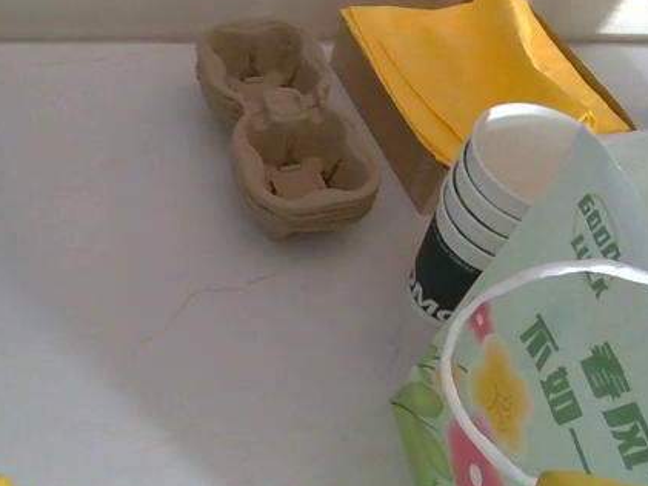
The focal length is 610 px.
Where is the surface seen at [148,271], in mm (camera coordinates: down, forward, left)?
(22, 449, 133)

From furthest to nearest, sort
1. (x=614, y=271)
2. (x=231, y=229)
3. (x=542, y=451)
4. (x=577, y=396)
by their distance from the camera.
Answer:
1. (x=231, y=229)
2. (x=542, y=451)
3. (x=577, y=396)
4. (x=614, y=271)

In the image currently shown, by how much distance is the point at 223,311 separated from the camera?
1.451 ft

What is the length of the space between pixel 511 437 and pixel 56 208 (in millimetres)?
370

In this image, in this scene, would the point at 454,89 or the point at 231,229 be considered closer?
the point at 231,229

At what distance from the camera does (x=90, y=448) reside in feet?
1.196

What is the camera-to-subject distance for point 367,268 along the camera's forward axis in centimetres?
49.2

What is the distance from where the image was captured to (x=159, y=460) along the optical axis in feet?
1.212

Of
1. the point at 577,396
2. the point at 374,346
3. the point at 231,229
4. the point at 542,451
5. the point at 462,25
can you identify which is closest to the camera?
the point at 577,396

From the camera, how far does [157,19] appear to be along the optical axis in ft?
2.019

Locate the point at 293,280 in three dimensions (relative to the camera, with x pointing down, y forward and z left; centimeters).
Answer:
(3.0, 47.1, 2.4)

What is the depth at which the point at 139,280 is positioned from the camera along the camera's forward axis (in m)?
0.442

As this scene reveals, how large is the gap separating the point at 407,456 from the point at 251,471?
4.17 inches

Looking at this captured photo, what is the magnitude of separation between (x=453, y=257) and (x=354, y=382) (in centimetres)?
11.2

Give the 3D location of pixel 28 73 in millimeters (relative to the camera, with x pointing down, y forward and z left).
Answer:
(-158, 546, 274)

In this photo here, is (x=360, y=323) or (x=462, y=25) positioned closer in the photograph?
(x=360, y=323)

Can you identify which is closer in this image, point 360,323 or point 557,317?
point 557,317

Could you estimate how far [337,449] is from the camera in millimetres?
399

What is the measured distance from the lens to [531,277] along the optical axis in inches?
7.04

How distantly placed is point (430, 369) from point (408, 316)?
115 millimetres

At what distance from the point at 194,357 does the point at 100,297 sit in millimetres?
84

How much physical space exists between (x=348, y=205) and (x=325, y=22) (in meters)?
0.313

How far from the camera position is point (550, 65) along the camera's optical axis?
611 mm
